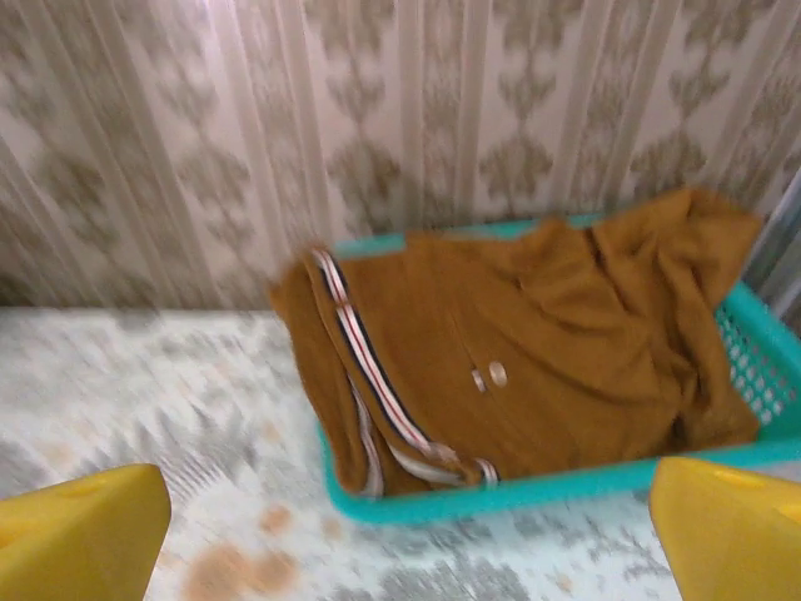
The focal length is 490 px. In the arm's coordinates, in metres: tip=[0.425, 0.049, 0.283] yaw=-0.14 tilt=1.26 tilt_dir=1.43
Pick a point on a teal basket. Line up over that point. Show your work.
Teal basket: at (527, 495)
Where the gripper would land: below the image
Gap right in the image: about 0.071 m
Gap up in the image: about 0.086 m
Image right, in the arm's axes = (cos(yaw), sin(yaw)) = (cos(-0.14), sin(-0.14)) = (0.990, -0.140)
Image up, in the arm's axes = (-sin(yaw), cos(yaw)) = (0.140, 0.990)
Move = gap right * image right + gap up * image up = 0.071 * (0.990, -0.140) + 0.086 * (0.140, 0.990) = (0.082, 0.075) m
New position = tip + move = (0.425, 0.049) + (0.082, 0.075) = (0.507, 0.124) m
Distance to move = sqrt(0.082^2 + 0.075^2) = 0.111 m
Lined up to begin with (within 0.02 m)? 0.111 >= 0.02, so no
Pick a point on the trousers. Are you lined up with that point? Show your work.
Trousers: at (527, 337)
Where the gripper would land: below the image
Gap right in the image: about 0.105 m
Gap up in the image: about 0.241 m
Image right, in the arm's axes = (cos(yaw), sin(yaw)) = (cos(-0.14), sin(-0.14)) = (0.990, -0.140)
Image up, in the arm's axes = (-sin(yaw), cos(yaw)) = (0.140, 0.990)
Move = gap right * image right + gap up * image up = 0.105 * (0.990, -0.140) + 0.241 * (0.140, 0.990) = (0.138, 0.224) m
New position = tip + move = (0.425, 0.049) + (0.138, 0.224) = (0.563, 0.273) m
Distance to move = sqrt(0.138^2 + 0.224^2) = 0.263 m
Lined up (within 0.02 m)? 0.263 >= 0.02, so no
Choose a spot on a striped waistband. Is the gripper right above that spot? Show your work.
Striped waistband: at (364, 349)
Where the gripper would land: below the image
Gap right in the image: about -0.029 m
Gap up in the image: about 0.190 m
Image right, in the arm's axes = (cos(yaw), sin(yaw)) = (cos(-0.14), sin(-0.14)) = (0.990, -0.140)
Image up, in the arm's axes = (-sin(yaw), cos(yaw)) = (0.140, 0.990)
Move = gap right * image right + gap up * image up = -0.029 * (0.990, -0.140) + 0.190 * (0.140, 0.990) = (-0.002, 0.192) m
New position = tip + move = (0.425, 0.049) + (-0.002, 0.192) = (0.423, 0.241) m
Distance to move = sqrt((-0.002)^2 + 0.192^2) = 0.192 m
Lined up (within 0.02 m)? 0.192 >= 0.02, so no
